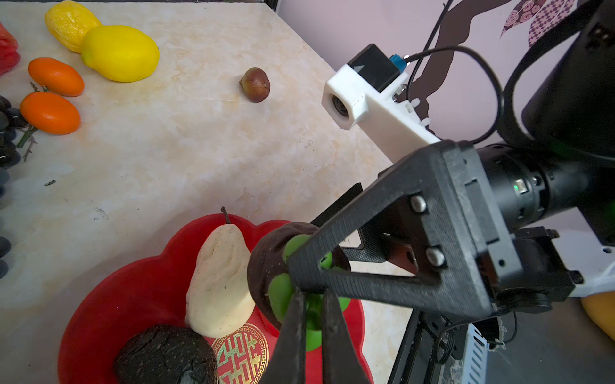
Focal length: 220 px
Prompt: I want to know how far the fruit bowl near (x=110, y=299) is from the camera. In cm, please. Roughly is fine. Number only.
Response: 17

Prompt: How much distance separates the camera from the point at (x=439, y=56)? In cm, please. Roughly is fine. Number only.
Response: 48

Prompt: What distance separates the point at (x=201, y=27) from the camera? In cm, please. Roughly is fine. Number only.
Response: 45

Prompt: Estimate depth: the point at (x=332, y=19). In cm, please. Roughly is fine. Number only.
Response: 59

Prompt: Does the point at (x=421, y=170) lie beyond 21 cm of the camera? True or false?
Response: False.

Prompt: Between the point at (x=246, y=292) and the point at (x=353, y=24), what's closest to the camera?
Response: point at (x=246, y=292)

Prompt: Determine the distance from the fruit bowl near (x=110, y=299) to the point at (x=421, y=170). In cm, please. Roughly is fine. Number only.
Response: 24

